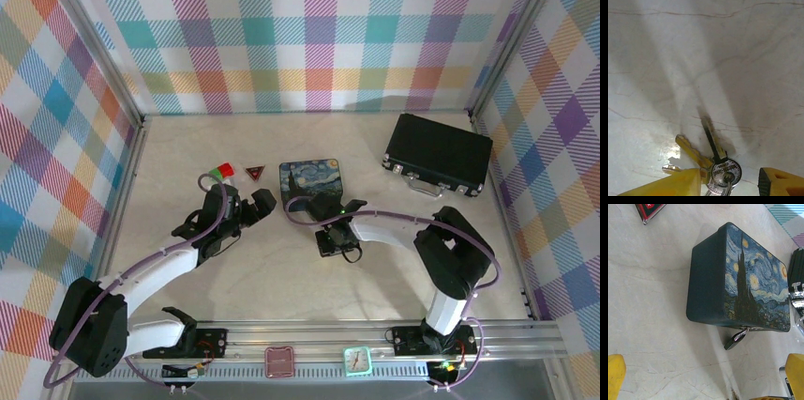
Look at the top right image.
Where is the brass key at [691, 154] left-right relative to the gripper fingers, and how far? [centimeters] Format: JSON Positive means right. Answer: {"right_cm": -2}
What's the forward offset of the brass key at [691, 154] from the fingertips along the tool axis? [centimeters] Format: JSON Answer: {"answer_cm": 1}
